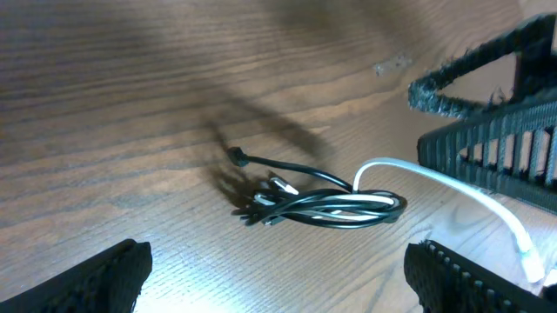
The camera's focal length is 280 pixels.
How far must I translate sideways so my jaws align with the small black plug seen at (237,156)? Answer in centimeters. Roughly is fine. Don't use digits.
Left four centimetres
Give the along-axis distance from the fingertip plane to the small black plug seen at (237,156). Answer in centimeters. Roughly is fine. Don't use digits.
Fifteen centimetres
